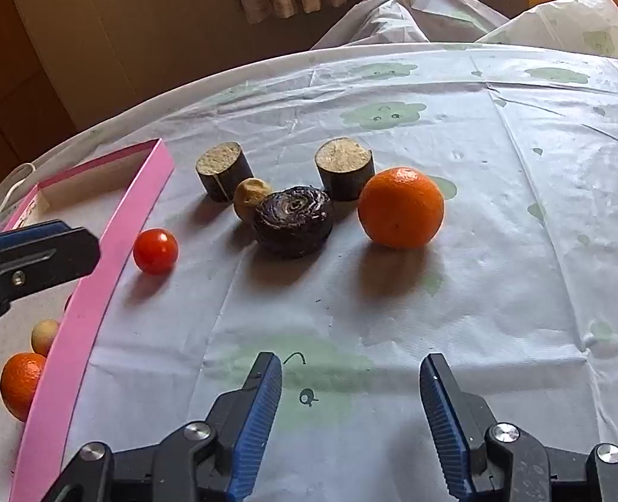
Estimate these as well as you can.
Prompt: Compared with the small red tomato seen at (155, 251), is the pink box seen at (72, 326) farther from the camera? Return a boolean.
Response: False

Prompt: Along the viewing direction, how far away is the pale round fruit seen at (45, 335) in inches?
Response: 6.6

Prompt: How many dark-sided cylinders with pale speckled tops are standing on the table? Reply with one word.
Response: Two

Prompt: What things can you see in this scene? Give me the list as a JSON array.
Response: ["orange", "cherry tomato", "dark wrinkled round object", "small tan round fruit", "dark cylinders with pale tops", "pink-edged box", "white tablecloth with green patterns", "black and blue gripper fingers"]

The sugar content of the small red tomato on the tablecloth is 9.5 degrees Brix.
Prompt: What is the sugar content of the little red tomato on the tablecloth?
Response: The little red tomato has a sugar content of 9.5 degrees Brix.

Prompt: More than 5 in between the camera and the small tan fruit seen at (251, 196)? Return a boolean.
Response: True

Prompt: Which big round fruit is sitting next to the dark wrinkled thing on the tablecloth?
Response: An orange is sitting next to the dark wrinkled thing.

